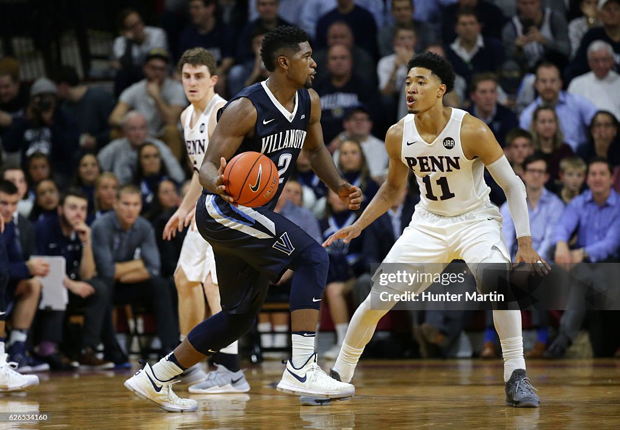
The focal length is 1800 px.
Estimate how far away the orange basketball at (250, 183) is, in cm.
864.1
